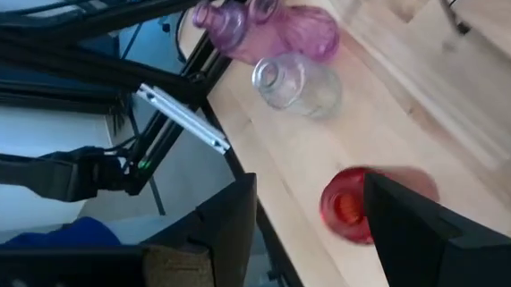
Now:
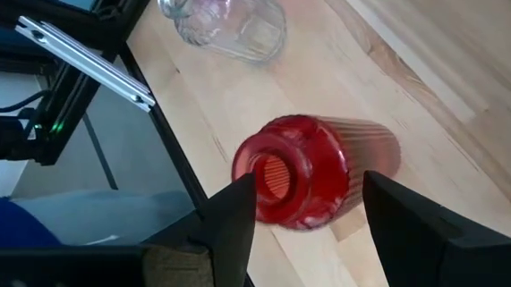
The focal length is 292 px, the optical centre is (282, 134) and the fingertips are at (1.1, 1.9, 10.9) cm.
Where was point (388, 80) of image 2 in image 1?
[426, 135]
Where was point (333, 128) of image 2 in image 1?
[385, 173]
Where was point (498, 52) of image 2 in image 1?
out of view
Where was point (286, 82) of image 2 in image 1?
[341, 134]
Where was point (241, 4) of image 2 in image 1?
[310, 81]
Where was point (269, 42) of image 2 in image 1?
[329, 104]
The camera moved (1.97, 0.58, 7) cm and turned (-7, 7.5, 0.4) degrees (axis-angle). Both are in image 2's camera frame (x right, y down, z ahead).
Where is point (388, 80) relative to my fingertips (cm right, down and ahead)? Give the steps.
Same point in image 1: (426, 135)
Lens distortion: small
Without the rotation = (426, 135) rotated by (7, -7.5, -0.4) degrees = (382, 99)
Shift in y = 99 - 80 = 19 px
Pixels from centre = 99 - 134 = -35 px
Depth = (focal length * move down - pixels from centre * move ahead) / shift = (292 * 0.58 - (-35) * 7) / 19 = (169.36 - (-245)) / 19 = 414.36 / 19 = 21.8 cm
Right of the camera = (x - centre x) * depth / focal length = (388 - 282) * 21.8 / 292 = 7.9 cm
Down from the camera = (y - centre y) * depth / focal length = (80 - 134) * 21.8 / 292 = -4.0 cm
From the fingertips = (right, down, depth) - fingertips = (7.9, -4.0, 21.8) - (1.1, 1.9, 10.9) = (6.8, -5.9, 10.9) cm
Would closing now pinch that exact spot? no
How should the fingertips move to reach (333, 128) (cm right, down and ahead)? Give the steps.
Same point in image 1: (385, 173)
Lens distortion: small, but the point shifts too little to triangulate reliably
Estimated depth ≈ 11.6 cm
Right of the camera = (x - centre x) * depth / focal length = (333 - 282) * 11.6 / 292 = 2.0 cm
Down from the camera = (y - centre y) * depth / focal length = (128 - 134) * 11.6 / 292 = -0.2 cm
From the fingertips = (right, down, depth) - fingertips = (2.0, -0.2, 11.6) - (1.1, 1.9, 10.9) = (0.9, -2.1, 0.7) cm
Would closing now pinch that exact spot? maybe
